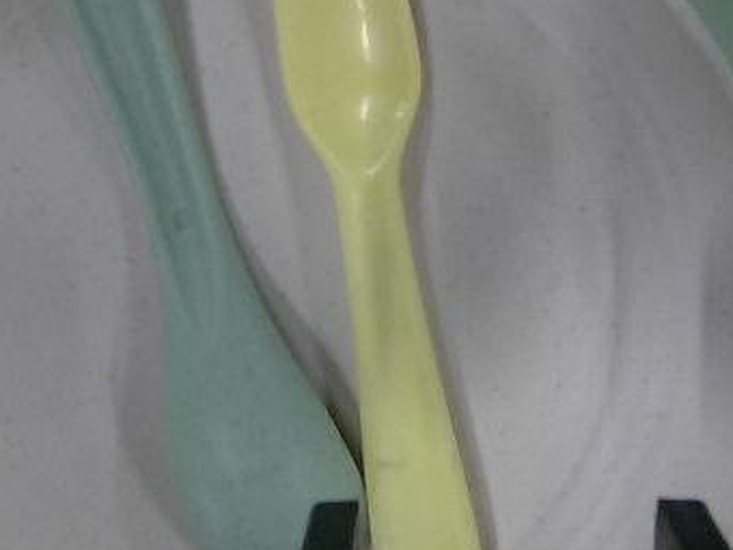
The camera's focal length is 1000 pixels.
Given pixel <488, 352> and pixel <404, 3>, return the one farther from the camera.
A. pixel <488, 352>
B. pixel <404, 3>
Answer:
A. pixel <488, 352>
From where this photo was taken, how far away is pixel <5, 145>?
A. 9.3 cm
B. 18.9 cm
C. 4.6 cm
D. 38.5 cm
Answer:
B. 18.9 cm
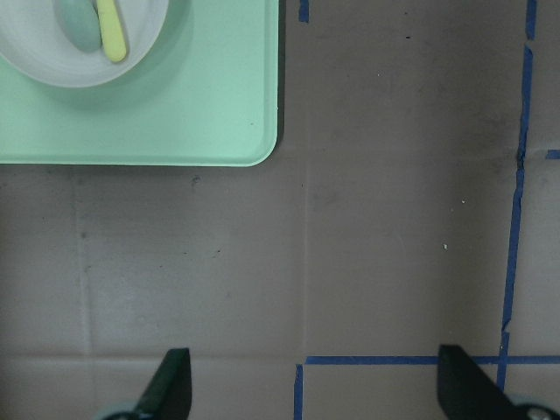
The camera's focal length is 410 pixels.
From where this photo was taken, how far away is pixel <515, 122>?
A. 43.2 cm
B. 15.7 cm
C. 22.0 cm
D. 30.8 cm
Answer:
A. 43.2 cm
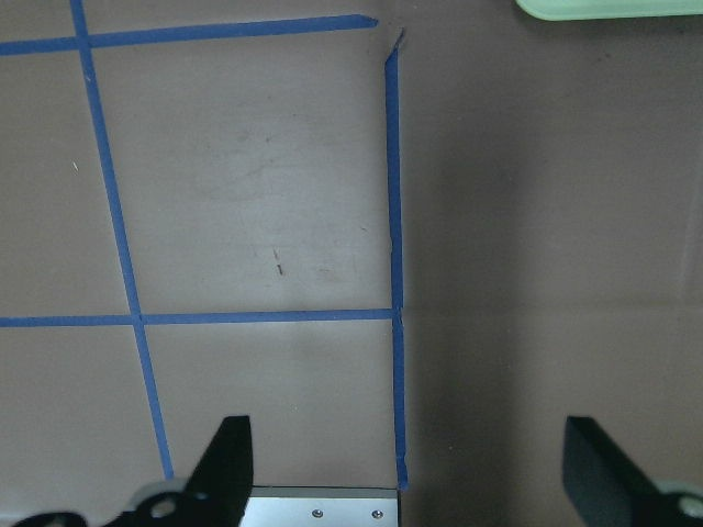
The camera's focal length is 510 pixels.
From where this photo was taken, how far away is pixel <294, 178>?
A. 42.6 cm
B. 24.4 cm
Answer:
A. 42.6 cm
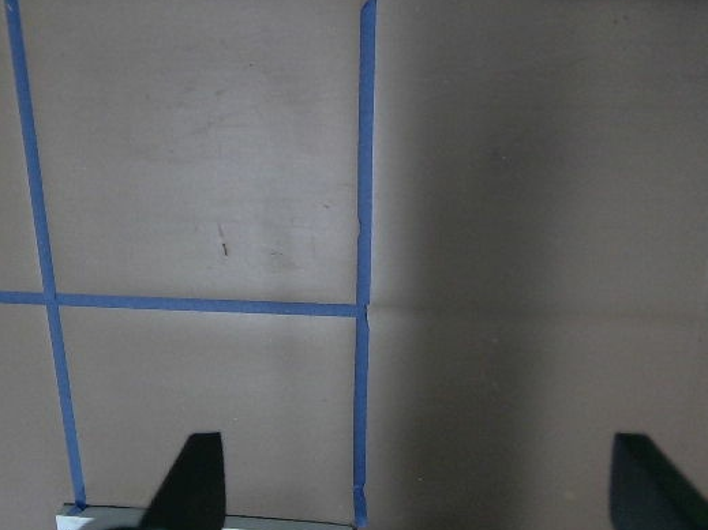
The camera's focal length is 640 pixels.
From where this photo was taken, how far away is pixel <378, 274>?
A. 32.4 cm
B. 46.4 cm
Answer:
B. 46.4 cm
